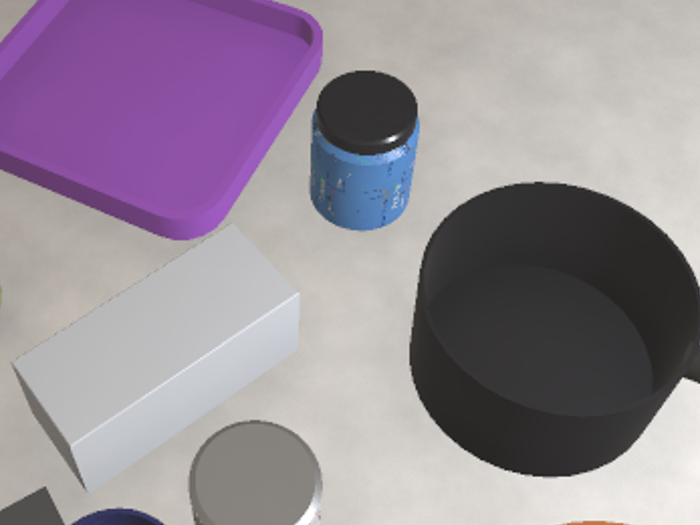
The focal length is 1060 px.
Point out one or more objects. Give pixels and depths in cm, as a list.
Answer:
- tray (140,91): 88.5 cm
- can (257,511): 57.9 cm

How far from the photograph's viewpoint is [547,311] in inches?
30.89

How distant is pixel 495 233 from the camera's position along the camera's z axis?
2.519ft

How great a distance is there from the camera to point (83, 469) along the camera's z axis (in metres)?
0.660

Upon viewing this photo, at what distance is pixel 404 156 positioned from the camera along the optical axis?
75.6cm

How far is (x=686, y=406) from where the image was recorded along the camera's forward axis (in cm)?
75.4

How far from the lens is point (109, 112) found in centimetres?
87.1
